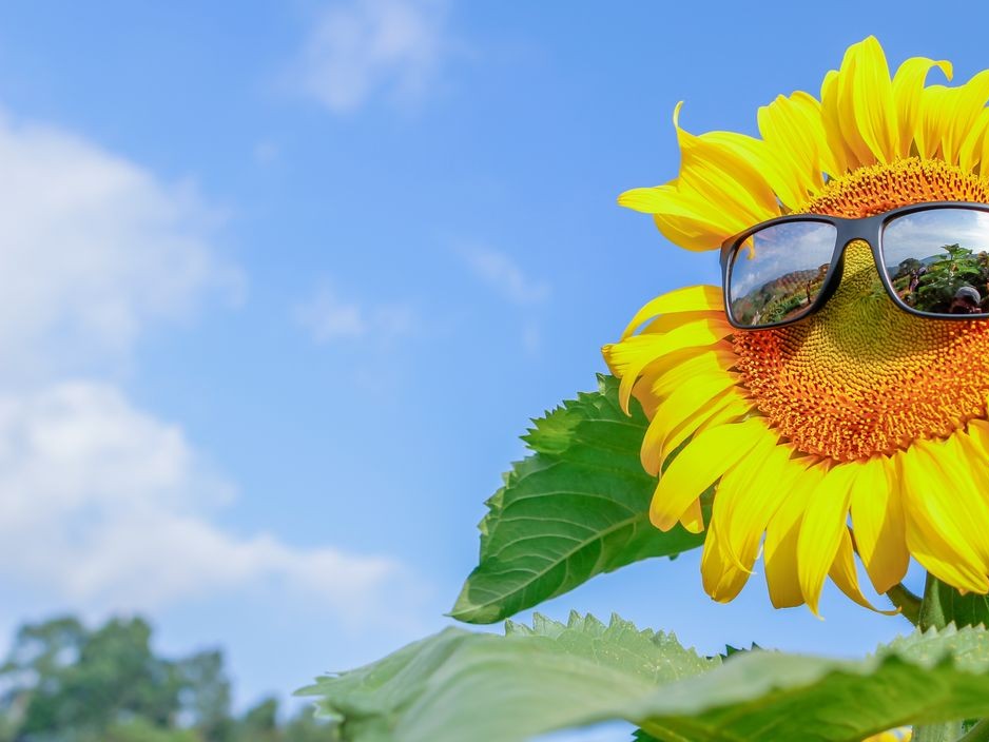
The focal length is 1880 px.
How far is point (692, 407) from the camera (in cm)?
77.9
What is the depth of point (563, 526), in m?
0.829
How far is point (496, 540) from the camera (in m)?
0.825
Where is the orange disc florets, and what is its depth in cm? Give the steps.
Pixel: (881, 343)
Edges: (811, 454), (986, 181)
Size in the image = √((986 - 811)² + (454 - 181)²) = 324 px
Actual size ≈ 13.3 cm
Distance = focal length × actual size / size in the image = 1880 × 13.3 / 324 = 77.2 cm
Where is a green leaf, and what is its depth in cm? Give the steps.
Pixel: (568, 509)
Edges: (480, 621), (641, 413)
Size in the image = √((641 - 480)² + (621 - 413)²) = 263 px
Actual size ≈ 11.6 cm
Distance = focal length × actual size / size in the image = 1880 × 11.6 / 263 = 82.9 cm
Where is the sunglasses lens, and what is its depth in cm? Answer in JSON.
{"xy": [955, 260], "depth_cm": 75.8}
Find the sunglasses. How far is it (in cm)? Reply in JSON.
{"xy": [905, 261], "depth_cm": 76.8}
